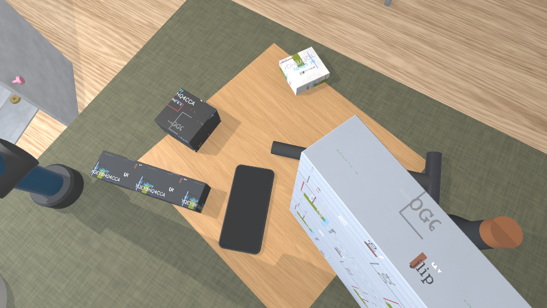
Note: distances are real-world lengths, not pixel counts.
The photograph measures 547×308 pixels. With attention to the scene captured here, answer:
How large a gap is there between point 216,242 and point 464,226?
14.50 inches

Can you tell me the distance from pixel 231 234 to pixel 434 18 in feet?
4.975

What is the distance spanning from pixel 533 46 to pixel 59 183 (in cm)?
190.0

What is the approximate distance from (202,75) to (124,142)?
207 millimetres

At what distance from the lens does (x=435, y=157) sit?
20.61 inches

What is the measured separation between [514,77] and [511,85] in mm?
48

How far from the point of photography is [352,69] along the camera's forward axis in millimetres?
620

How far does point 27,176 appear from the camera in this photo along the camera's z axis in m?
0.439

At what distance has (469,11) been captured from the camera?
4.772ft

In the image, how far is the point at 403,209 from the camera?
0.222 m

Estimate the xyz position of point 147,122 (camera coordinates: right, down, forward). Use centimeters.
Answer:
(-25.3, -6.3, 58.7)

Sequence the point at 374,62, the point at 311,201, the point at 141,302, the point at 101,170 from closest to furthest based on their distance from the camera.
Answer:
the point at 311,201 < the point at 141,302 < the point at 101,170 < the point at 374,62

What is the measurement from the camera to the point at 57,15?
149.3 centimetres

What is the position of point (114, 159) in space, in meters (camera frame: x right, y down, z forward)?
(-0.283, 0.009, 0.520)

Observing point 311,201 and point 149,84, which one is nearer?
point 311,201

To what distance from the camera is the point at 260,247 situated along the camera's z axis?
49.7 centimetres

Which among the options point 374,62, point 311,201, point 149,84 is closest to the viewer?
point 311,201

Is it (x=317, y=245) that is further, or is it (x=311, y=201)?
(x=317, y=245)

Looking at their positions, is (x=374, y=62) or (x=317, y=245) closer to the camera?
(x=317, y=245)

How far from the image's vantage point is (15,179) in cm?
41.7

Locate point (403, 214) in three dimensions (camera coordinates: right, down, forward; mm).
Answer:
(98, 46, 221)

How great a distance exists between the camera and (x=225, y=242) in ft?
1.636

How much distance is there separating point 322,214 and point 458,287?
0.137 meters
